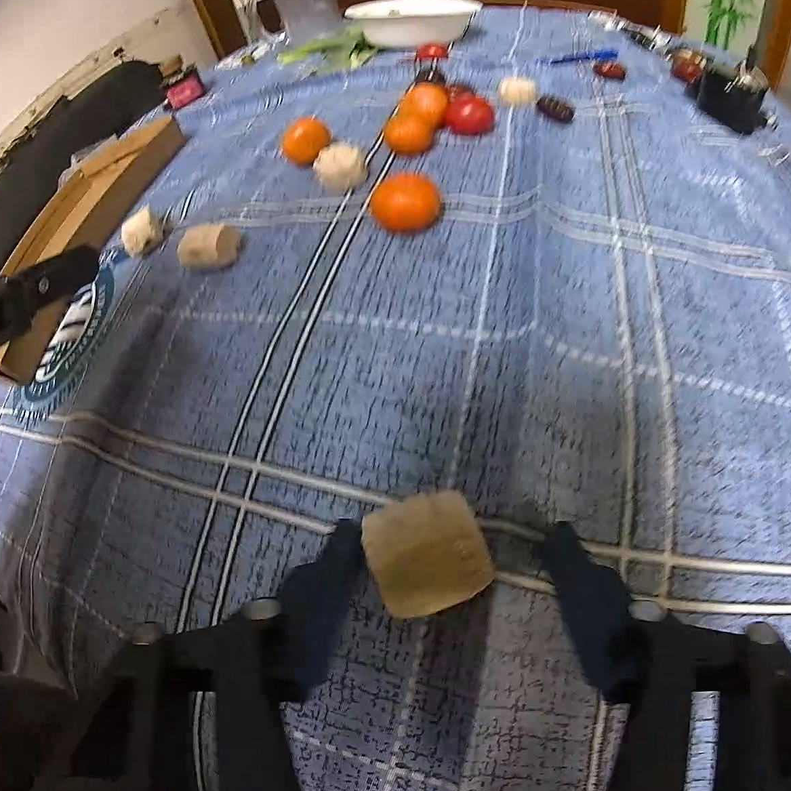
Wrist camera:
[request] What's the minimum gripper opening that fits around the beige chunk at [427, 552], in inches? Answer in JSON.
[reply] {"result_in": 1.2}
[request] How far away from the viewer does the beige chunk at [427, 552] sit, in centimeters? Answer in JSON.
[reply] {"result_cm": 10.0}
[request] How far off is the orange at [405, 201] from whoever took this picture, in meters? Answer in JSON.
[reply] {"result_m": 0.171}
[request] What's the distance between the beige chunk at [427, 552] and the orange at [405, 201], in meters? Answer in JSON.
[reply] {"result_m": 0.151}
